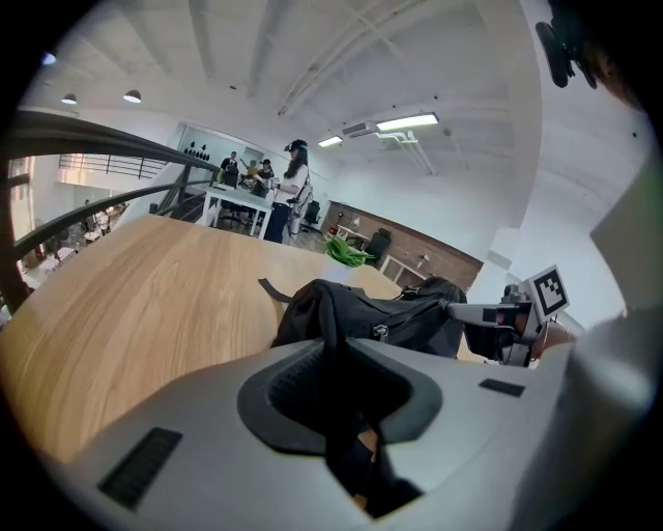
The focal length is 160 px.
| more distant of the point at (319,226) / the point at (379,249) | The point at (319,226) |
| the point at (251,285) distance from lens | 32 cm |
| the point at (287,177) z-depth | 170 cm |
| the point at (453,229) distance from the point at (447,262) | 63 cm |
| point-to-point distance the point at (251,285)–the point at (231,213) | 339 cm |
